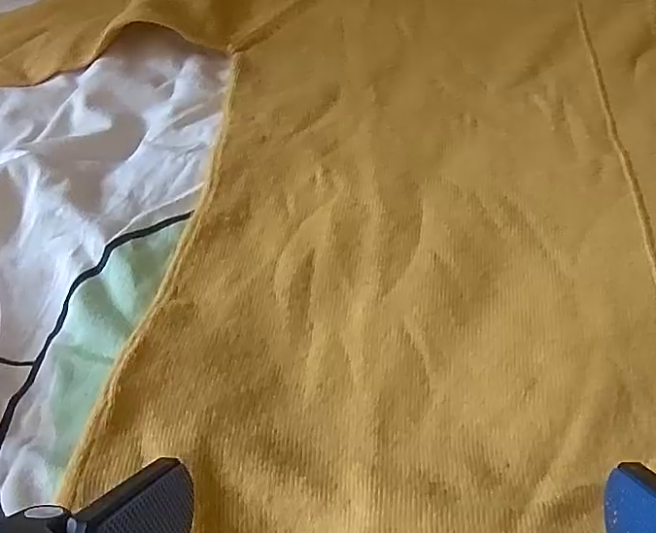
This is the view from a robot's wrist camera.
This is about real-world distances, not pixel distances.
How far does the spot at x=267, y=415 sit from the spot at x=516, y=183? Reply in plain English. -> Straight-line distance, the spot at x=516, y=183 to the spot at x=267, y=415: 6.0 inches.
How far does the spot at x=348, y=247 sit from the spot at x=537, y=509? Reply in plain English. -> Straight-line distance, the spot at x=537, y=509 to the spot at x=348, y=247: 5.3 inches.
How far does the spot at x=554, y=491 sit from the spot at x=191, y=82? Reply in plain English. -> Straight-line distance, the spot at x=191, y=82 to the spot at x=554, y=491: 11.5 inches.
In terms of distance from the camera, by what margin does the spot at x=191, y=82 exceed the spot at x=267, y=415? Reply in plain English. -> The depth of the spot at x=191, y=82 minus the depth of the spot at x=267, y=415 comes out to 5.6 inches.
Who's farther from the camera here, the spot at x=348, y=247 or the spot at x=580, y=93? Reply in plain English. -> Looking at the spot at x=348, y=247 and the spot at x=580, y=93, the one further back is the spot at x=580, y=93.
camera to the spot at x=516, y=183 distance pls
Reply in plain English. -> The spot at x=516, y=183 lies at roughly 12.3 inches from the camera.
